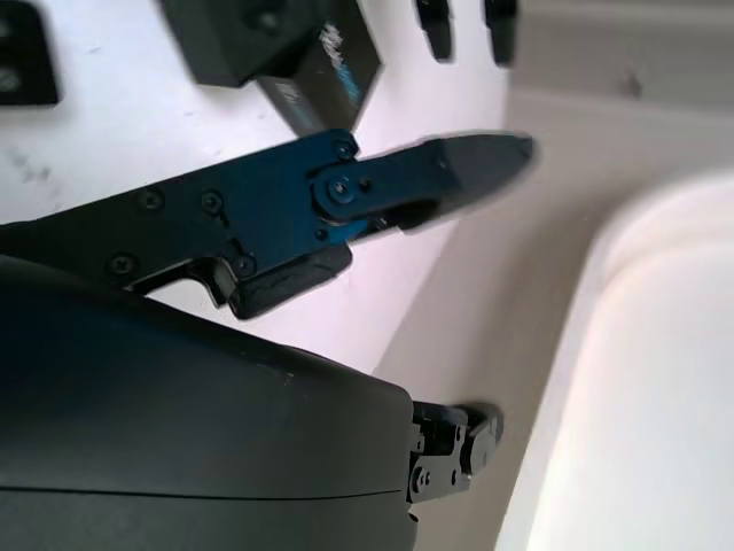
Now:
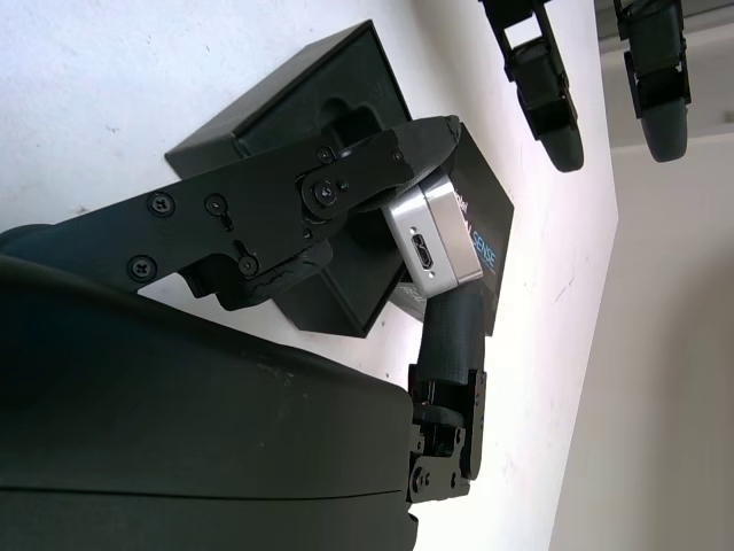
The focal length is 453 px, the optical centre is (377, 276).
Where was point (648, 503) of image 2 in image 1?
[442, 356]
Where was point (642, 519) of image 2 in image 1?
[434, 366]
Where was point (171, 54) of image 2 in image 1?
out of view
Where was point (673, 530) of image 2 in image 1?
[452, 375]
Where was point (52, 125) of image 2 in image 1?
out of view
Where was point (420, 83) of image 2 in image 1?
out of view
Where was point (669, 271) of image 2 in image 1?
[517, 201]
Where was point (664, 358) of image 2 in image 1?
[490, 263]
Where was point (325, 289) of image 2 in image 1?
[218, 52]
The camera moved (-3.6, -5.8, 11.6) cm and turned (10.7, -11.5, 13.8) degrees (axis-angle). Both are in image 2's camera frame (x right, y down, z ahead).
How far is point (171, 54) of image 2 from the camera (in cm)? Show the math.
In image 1: out of view, so can't triangulate
Depth by eye ≈ 13.9 cm
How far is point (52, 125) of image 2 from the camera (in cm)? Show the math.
In image 1: out of view, so can't triangulate
Depth by eye ≈ 11.3 cm
